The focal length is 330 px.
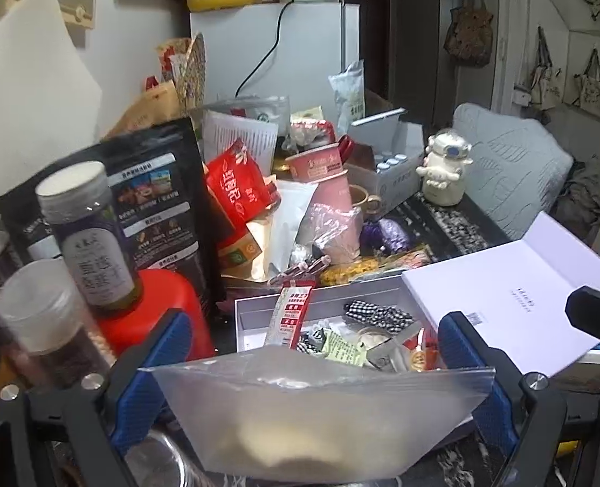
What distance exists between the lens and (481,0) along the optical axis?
1504mm

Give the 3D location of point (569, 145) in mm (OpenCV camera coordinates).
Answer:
(1897, -655, 1678)

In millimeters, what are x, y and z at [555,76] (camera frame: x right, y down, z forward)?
(1670, -1060, 1467)

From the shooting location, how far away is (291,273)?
0.430 metres

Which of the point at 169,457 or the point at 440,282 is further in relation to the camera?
the point at 440,282

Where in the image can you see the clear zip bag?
(319, 416)

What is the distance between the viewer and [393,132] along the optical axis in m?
0.722

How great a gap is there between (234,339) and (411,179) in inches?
20.12

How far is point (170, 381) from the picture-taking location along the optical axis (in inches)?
3.04

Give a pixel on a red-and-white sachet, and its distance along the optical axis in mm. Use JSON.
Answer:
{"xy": [295, 313], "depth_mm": 360}

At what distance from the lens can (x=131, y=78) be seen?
0.616 metres

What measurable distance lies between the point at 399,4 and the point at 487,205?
11.284ft

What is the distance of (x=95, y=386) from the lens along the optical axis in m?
0.068

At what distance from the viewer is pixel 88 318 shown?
0.597 ft

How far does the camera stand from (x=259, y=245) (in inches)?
16.22

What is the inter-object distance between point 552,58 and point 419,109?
1.754 meters

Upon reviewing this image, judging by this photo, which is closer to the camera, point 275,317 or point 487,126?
point 275,317

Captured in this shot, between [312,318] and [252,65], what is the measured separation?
77.9 cm

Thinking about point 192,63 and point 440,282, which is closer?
point 440,282
